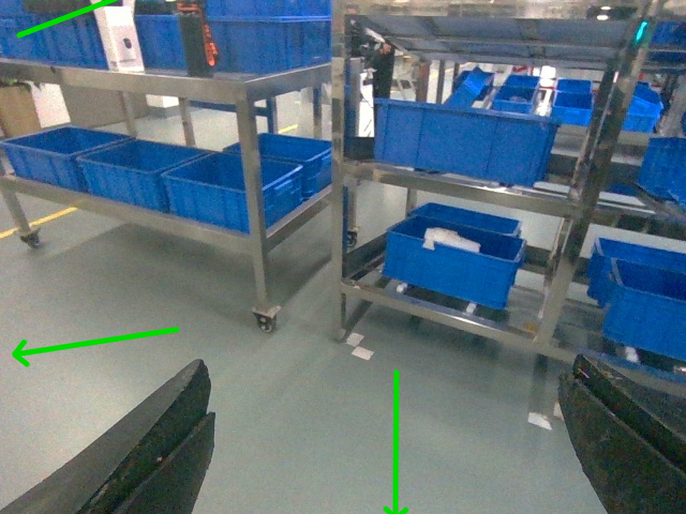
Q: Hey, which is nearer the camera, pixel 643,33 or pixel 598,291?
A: That would be pixel 643,33.
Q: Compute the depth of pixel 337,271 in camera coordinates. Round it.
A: 5 feet.
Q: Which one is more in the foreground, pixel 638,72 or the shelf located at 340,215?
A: Pixel 638,72.
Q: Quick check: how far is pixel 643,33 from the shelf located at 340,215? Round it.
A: The distance is about 3 feet.
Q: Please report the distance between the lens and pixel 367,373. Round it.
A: I'd estimate 5 feet.
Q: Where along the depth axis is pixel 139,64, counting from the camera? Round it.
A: About 5 feet.
